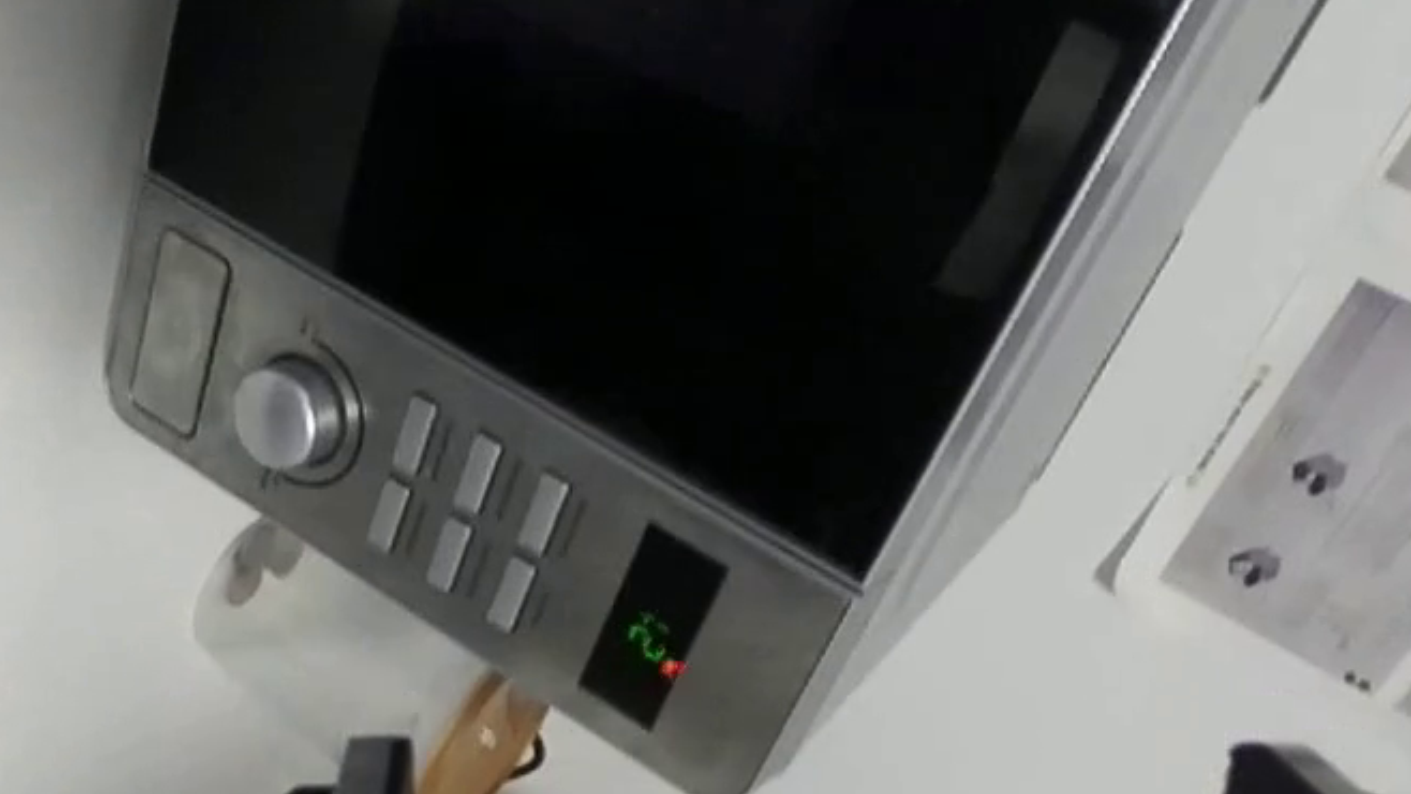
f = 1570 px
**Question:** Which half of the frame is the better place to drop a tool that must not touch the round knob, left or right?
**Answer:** right

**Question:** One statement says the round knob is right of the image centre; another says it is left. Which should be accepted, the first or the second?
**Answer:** the second

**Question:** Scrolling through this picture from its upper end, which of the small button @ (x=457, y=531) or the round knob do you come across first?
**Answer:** the round knob

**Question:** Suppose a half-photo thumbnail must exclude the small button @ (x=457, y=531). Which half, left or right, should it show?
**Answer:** right

